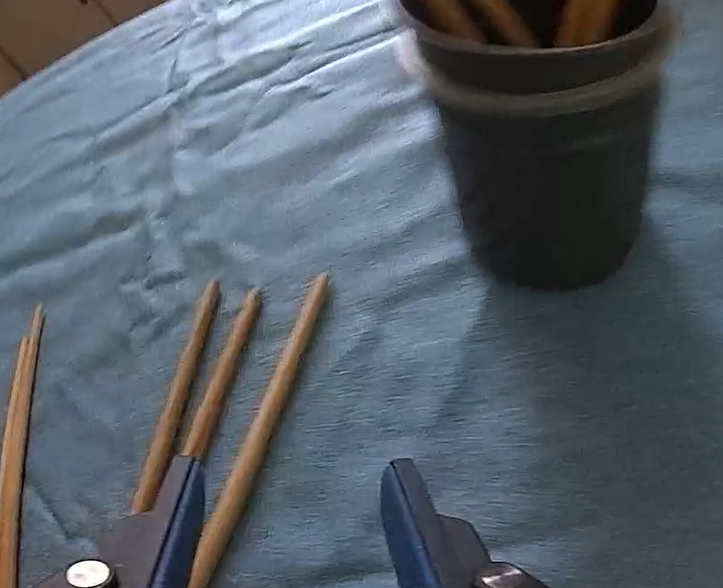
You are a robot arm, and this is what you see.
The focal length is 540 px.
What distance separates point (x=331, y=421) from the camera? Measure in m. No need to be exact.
0.18 metres
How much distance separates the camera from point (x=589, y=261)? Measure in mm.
169 millimetres
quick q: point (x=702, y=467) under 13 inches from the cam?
Yep
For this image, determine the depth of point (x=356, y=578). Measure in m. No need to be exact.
0.15 metres
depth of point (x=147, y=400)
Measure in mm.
208 millimetres
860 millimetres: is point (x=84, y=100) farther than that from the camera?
Nope
